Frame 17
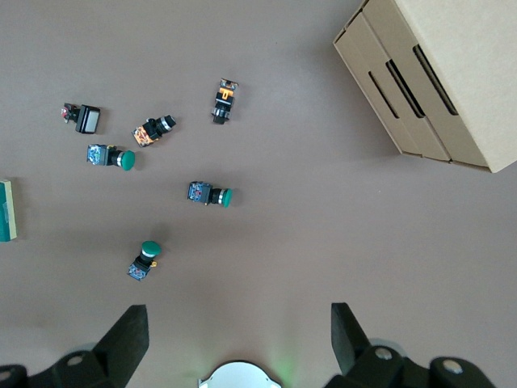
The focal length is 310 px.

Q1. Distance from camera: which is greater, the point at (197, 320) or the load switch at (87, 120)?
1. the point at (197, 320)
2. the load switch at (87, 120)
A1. 1.

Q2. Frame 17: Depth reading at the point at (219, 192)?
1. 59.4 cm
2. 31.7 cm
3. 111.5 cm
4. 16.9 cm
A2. 1.

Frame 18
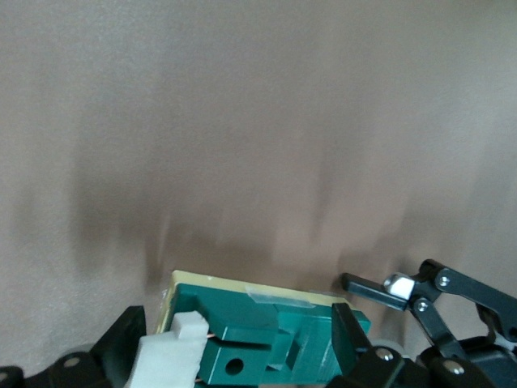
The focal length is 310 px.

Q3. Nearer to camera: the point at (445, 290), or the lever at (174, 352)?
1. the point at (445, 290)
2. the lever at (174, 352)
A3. 2.

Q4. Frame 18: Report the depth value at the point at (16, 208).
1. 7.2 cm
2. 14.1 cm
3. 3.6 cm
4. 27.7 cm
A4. 2.

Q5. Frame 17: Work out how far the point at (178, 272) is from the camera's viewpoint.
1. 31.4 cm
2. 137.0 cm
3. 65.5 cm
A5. 3.

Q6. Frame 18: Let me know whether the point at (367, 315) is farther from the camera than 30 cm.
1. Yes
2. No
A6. 2.

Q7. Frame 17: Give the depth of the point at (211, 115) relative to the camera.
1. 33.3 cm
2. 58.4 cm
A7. 2.

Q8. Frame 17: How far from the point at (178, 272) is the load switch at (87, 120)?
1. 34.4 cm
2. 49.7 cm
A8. 1.

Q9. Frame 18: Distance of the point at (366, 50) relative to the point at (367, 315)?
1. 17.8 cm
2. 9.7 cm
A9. 1.

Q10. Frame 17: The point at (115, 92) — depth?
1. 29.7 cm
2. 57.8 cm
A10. 2.

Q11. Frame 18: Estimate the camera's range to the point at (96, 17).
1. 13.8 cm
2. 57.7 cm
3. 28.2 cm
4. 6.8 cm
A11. 1.

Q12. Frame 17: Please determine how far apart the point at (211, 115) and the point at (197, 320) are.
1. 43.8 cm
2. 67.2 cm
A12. 1.

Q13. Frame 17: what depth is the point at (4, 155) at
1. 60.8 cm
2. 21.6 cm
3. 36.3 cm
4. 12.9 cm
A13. 1.

